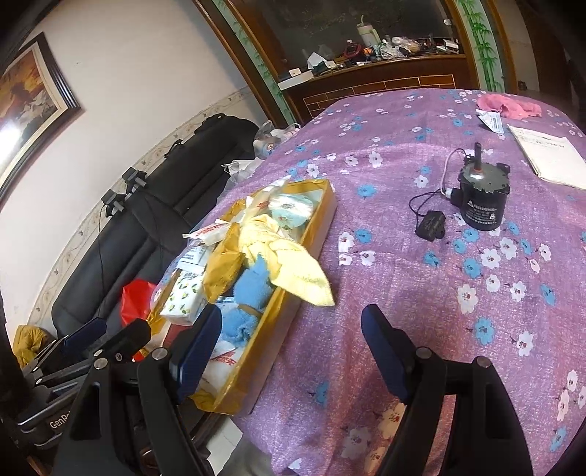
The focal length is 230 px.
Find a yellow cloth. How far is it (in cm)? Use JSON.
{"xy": [293, 270], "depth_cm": 18.5}
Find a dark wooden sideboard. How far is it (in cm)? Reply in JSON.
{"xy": [352, 83], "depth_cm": 102.1}
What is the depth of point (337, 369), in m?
0.164
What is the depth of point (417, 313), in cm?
16.5
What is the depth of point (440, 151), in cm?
27.3
